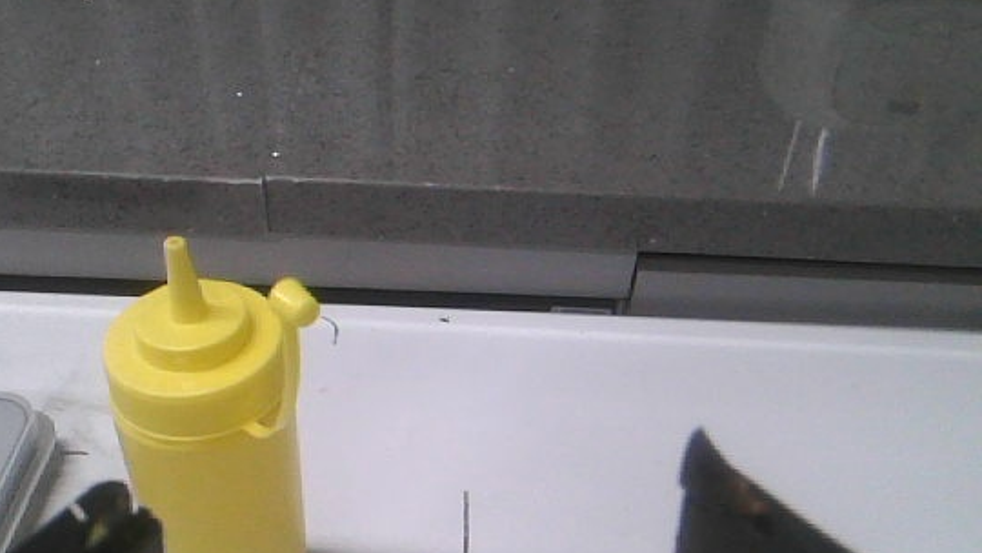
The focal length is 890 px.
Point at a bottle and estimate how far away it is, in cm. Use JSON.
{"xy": [204, 351], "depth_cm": 28.2}
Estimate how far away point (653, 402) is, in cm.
50.5
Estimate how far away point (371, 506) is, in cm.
44.6
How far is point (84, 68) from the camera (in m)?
0.62
